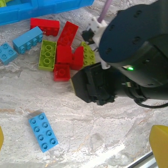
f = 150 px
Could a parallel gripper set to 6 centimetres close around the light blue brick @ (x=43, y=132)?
Yes.
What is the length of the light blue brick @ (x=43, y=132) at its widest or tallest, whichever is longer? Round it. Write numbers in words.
Six centimetres.
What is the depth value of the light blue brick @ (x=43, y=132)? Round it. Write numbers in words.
Twenty-seven centimetres.
